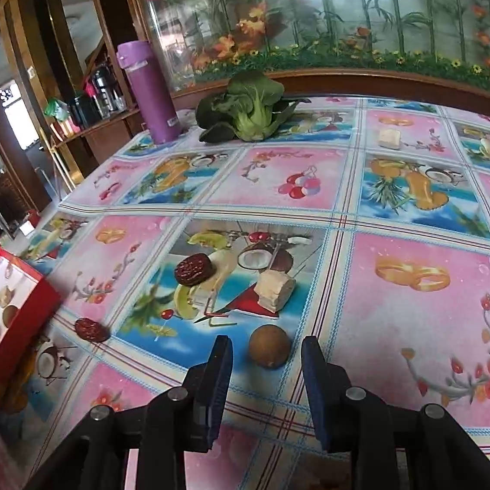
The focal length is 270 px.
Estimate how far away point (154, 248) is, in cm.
22.4
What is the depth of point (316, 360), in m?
0.101
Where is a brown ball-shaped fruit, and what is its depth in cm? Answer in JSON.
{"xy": [270, 343], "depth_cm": 12.9}
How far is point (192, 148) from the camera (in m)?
0.375
